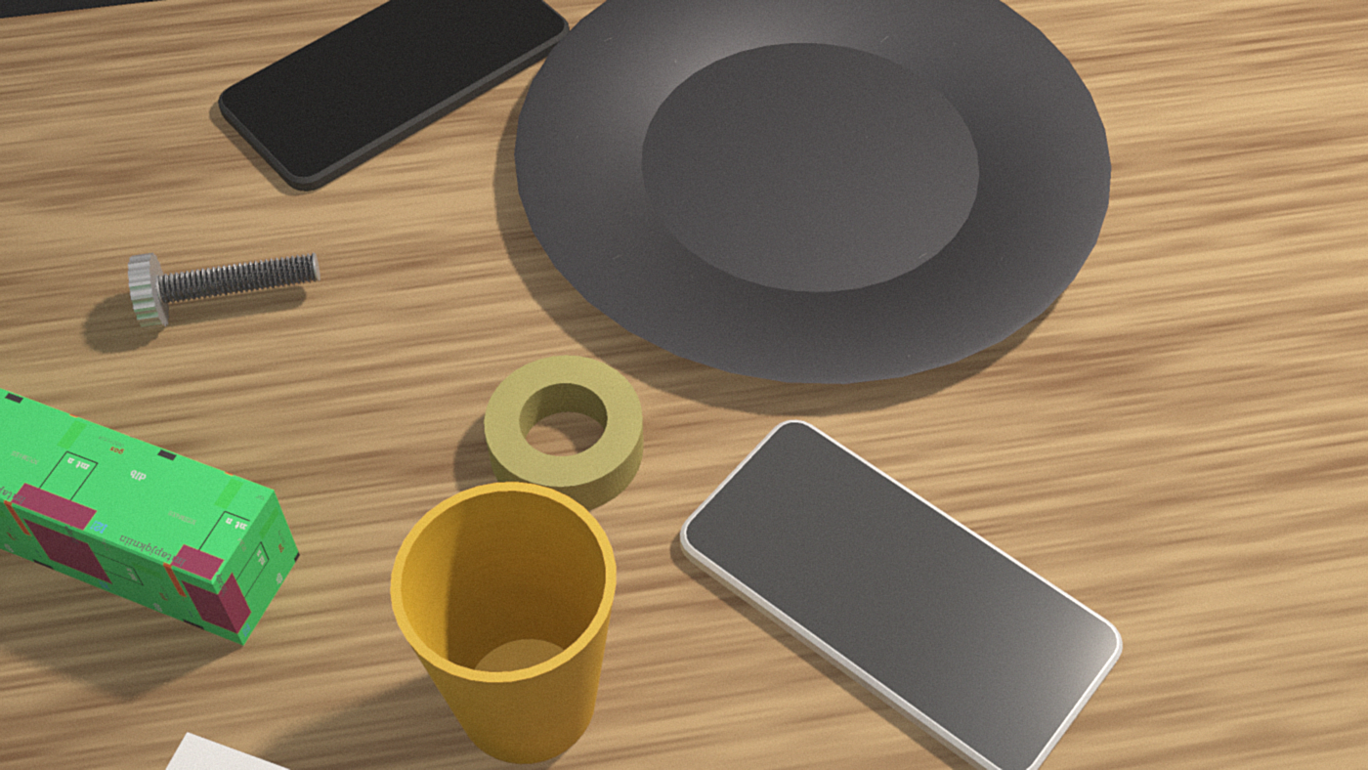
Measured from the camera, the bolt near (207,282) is 62.0 centimetres away.
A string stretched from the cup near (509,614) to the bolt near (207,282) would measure 19.1 centimetres.
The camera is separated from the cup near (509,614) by 53.5 centimetres.
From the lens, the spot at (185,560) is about 51.7 centimetres away.
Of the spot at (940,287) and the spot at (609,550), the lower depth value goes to the spot at (609,550).
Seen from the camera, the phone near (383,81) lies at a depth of 69.5 centimetres.
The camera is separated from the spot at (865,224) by 65.4 centimetres.
